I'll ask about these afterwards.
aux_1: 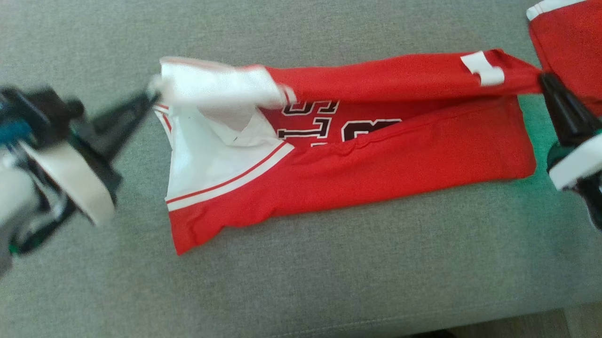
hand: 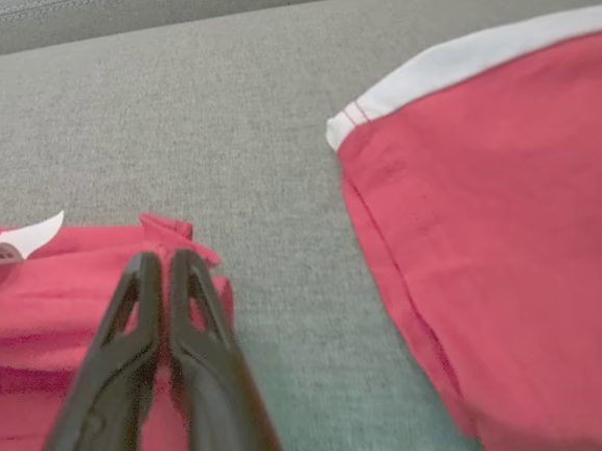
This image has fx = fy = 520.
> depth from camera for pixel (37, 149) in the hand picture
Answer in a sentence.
The camera is separated from pixel (37, 149) in the hand picture by 0.223 m.
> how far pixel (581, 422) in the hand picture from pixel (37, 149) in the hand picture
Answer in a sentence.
Going straight from pixel (581, 422) in the hand picture to pixel (37, 149) in the hand picture covers 0.219 m.
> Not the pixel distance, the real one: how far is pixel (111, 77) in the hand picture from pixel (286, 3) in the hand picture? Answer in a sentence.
distance from pixel (111, 77) in the hand picture to pixel (286, 3) in the hand picture is roughly 0.228 m
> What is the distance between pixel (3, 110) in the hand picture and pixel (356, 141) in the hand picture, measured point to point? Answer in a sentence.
The estimated distance from pixel (356, 141) in the hand picture to pixel (3, 110) in the hand picture is 0.187 m.
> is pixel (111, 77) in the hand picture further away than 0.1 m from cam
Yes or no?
Yes
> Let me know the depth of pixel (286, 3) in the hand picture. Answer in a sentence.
Pixel (286, 3) in the hand picture sits 0.448 m from the camera.
